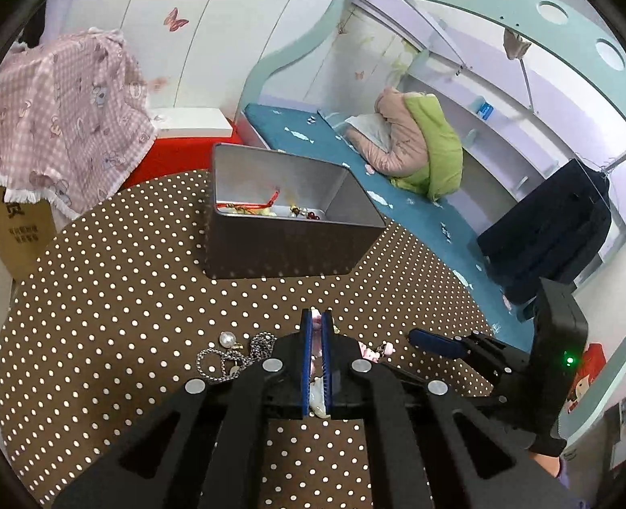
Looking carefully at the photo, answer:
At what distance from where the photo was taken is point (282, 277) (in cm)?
21.3

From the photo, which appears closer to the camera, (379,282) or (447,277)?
(379,282)

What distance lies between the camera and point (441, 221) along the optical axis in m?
1.224

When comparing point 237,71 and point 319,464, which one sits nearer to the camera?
point 319,464

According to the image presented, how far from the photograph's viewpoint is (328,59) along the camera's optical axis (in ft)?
3.863

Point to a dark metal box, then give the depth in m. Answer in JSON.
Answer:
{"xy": [292, 221], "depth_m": 0.160}

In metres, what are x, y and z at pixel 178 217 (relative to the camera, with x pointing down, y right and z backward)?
(-0.034, -0.125, -0.206)

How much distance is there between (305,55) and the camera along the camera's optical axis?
3.610ft

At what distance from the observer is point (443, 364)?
0.714 ft

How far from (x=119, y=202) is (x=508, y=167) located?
5.707 ft

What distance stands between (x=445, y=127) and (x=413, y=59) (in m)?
0.838

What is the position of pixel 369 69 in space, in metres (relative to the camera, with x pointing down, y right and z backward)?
(-1.290, 0.386, -1.338)

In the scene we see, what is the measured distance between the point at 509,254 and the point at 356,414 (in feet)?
4.418

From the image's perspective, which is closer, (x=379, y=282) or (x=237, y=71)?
(x=379, y=282)

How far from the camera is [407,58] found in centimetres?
134.4

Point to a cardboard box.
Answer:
(21, 229)

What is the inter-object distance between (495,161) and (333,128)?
3.537 feet

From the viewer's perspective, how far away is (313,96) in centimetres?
137.4

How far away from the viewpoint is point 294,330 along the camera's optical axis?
0.605ft
